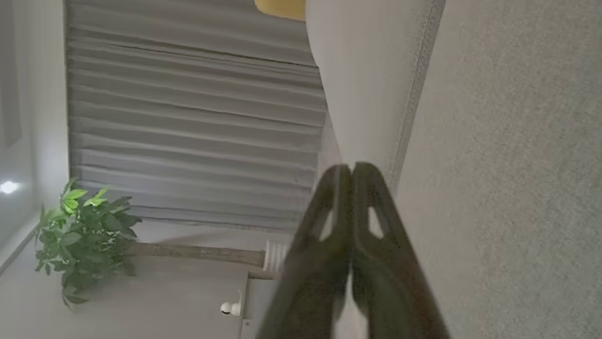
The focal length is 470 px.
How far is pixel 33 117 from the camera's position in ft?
12.70

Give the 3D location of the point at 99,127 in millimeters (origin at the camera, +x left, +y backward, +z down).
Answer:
(1632, -3993, -344)

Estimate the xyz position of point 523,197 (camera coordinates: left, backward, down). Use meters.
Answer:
(-0.102, -0.208, 0.013)

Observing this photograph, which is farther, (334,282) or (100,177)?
(100,177)

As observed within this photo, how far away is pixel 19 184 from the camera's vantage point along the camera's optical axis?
3.91 metres

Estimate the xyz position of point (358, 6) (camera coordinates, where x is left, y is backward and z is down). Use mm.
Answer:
(-99, -794, -282)

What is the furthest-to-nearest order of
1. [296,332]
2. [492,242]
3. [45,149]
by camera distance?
[45,149], [492,242], [296,332]

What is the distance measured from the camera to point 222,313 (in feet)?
11.19

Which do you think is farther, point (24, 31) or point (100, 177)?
point (100, 177)

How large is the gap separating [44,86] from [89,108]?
1.147 feet

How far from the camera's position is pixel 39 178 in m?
4.11

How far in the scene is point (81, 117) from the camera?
12.994 feet

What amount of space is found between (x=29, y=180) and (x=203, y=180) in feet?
4.49

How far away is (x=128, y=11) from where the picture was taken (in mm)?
3631

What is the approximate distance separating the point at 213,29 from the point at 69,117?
1384 millimetres

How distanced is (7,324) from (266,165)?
6.870 feet

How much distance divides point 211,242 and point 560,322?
3.93 meters

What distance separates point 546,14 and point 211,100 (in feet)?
12.60

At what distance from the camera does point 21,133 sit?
12.481ft

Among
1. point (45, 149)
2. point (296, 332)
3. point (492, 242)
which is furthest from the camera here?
point (45, 149)

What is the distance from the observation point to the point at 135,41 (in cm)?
371.6

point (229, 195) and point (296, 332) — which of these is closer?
point (296, 332)

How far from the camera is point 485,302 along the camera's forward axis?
0.23 metres
